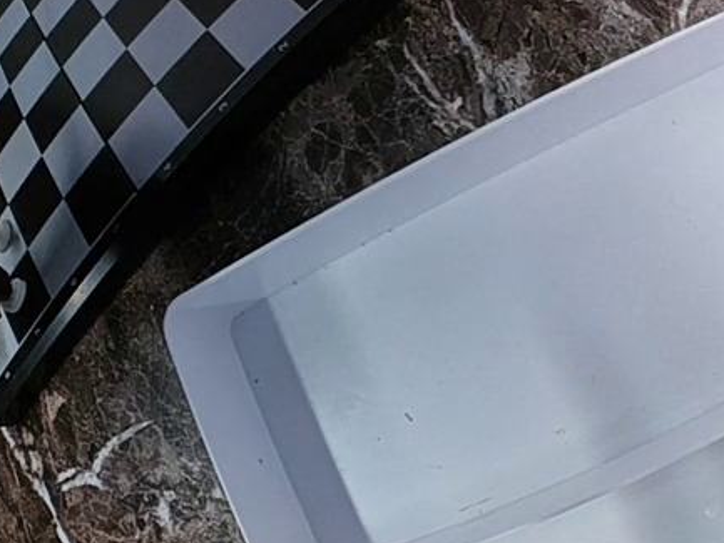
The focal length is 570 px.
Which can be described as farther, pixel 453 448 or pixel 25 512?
pixel 25 512

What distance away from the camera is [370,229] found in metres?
0.188

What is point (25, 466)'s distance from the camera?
0.798 feet

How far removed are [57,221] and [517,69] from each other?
0.199m

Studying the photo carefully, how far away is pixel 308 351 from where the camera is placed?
0.197 metres

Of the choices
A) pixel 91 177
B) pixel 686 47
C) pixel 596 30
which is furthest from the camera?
pixel 91 177

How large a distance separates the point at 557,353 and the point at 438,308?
0.041m

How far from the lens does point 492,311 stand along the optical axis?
0.582 ft

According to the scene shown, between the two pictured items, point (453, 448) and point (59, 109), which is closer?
point (453, 448)

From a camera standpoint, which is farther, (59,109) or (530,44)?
(59,109)

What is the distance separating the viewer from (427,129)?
0.640 feet

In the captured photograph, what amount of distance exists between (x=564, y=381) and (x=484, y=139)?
0.078 meters

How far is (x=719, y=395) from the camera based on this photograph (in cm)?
14.9

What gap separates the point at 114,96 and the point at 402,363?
16.7cm

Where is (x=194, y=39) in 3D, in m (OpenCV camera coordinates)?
(-0.069, -0.096, 0.217)

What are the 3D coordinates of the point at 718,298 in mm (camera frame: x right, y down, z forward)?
(110, 7, 153)

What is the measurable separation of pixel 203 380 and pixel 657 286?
0.481 feet

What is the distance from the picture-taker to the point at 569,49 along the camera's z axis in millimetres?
182

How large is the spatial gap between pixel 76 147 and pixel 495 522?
0.745ft

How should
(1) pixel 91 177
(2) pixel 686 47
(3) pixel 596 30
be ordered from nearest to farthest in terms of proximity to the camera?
(2) pixel 686 47 → (3) pixel 596 30 → (1) pixel 91 177

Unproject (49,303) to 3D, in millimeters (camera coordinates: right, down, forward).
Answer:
(-137, 12, 226)

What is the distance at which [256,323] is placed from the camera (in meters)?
0.205

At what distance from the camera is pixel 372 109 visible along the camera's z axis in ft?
0.667
